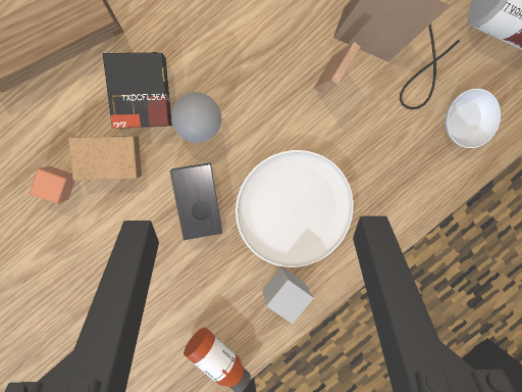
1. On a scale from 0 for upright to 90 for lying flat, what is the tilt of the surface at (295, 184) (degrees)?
90
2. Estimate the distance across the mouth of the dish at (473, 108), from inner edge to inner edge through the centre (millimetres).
73
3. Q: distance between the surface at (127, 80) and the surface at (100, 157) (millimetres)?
92
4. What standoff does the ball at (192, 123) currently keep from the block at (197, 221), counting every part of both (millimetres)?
27
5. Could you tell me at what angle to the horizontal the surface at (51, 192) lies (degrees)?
0
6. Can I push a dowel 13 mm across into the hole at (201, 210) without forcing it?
yep
